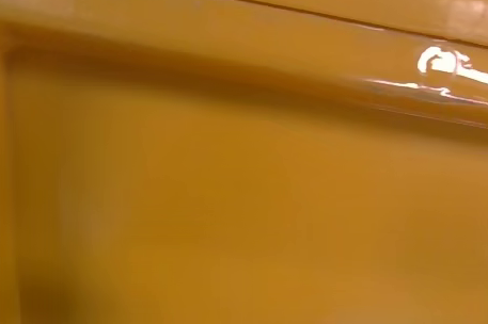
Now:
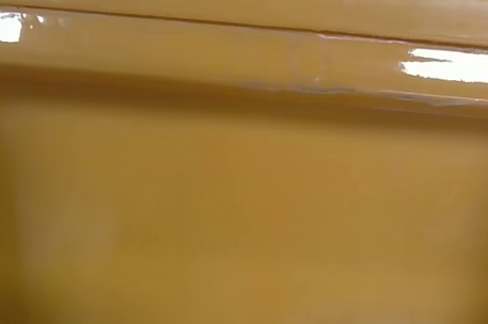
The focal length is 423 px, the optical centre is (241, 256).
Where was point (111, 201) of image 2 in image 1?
[170, 192]
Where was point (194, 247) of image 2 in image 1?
[251, 247]
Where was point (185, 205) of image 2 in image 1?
[247, 202]
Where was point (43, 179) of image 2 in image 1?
[101, 163]
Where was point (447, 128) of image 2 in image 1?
out of view
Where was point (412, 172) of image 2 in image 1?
[481, 187]
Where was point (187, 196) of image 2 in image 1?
[250, 193]
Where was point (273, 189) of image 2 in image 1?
[340, 193]
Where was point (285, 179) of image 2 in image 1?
[353, 184]
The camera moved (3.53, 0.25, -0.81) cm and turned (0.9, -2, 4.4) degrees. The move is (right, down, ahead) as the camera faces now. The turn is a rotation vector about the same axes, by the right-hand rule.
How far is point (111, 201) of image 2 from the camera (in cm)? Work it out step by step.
Match in image 1: (170, 192)
Lens distortion: small
With the camera's turn undone = (170, 192) rotated by (-0.9, 2, -4.4) degrees = (181, 204)
Disparity in x = 181 - 111 = 70 px
Pixels from centre = 181 - 241 = -60 px
Depth = (focal length × move right - pixels from centre × move ahead) / disparity = (423 × 3.53 - (-60) × (-0.81)) / 70 = (1493.19 - 48.6) / 70 = 1444.59 / 70 = 20.6 cm
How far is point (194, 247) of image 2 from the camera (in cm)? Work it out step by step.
Match in image 1: (251, 247)
Lens distortion: small
With the camera's turn undone = (251, 247) rotated by (-0.9, 2, -4.4) degrees = (265, 252)
Disparity in x = 265 - 194 = 71 px
Pixels from centre = 265 - 241 = 24 px
Depth = (focal length × move right - pixels from centre × move ahead) / disparity = (423 × 3.53 - 24 × (-0.81)) / 71 = (1493.19 - (-19.44)) / 71 = 1512.63 / 71 = 21.3 cm
